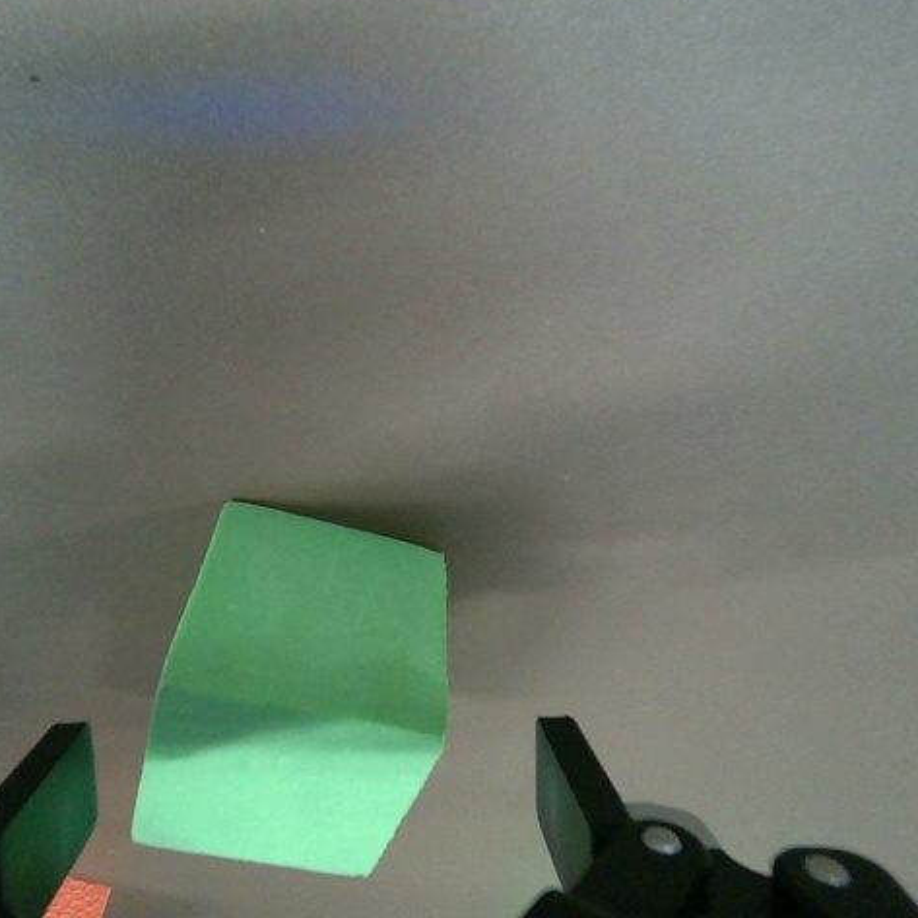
**Question:** Tell me if the green block at (299,719) would slide into a 12 cm opening without touching the sides.
**Answer:** yes

**Question:** How much does the green block at (299,719) measure along its longest side, in centimetres?
**Answer:** About 7.8 cm, I think.

